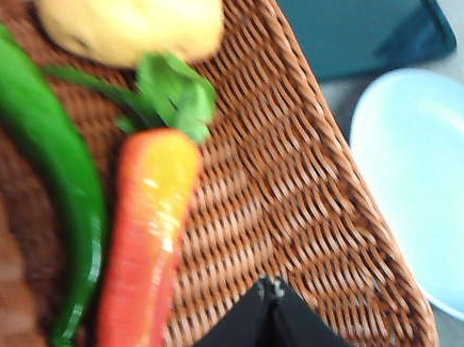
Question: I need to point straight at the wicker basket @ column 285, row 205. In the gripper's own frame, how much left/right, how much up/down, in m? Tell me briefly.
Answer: It's 0.009 m right and 0.033 m down.

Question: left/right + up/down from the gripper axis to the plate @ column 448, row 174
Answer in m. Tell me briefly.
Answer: The gripper should go 0.148 m right and 0.053 m down.

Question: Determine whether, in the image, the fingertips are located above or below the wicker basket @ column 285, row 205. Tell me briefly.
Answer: In the image, the fingertips are below the wicker basket @ column 285, row 205.

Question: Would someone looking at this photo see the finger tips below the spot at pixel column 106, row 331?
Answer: No.

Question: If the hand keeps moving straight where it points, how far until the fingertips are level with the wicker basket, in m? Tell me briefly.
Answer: I'd say 0.147 m.

